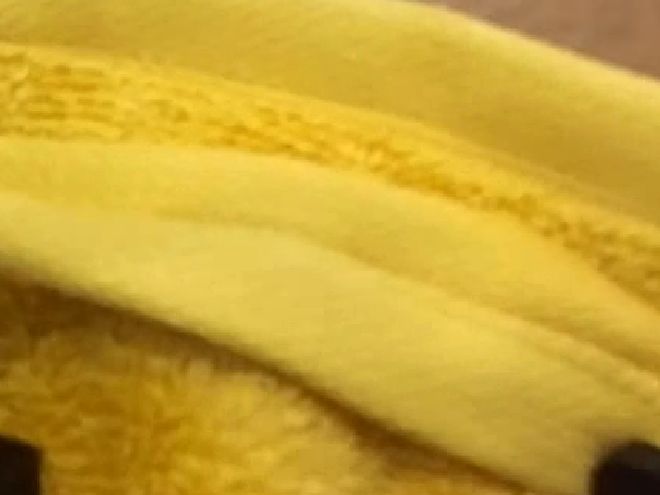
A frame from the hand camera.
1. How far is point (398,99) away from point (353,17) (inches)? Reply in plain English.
The vector from point (398,99) to point (353,17) has a length of 0.5 in.
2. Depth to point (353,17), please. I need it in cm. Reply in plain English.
Point (353,17) appears at a camera distance of 14.7 cm.
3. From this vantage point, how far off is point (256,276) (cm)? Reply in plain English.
Relative to the camera, point (256,276) sits at a depth of 14.4 cm.
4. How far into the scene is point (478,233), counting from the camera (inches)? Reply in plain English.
Along the camera's viewing axis, point (478,233) is 6.0 in out.
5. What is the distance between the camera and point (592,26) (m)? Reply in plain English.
The depth of point (592,26) is 0.159 m.
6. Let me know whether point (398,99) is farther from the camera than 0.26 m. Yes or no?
no
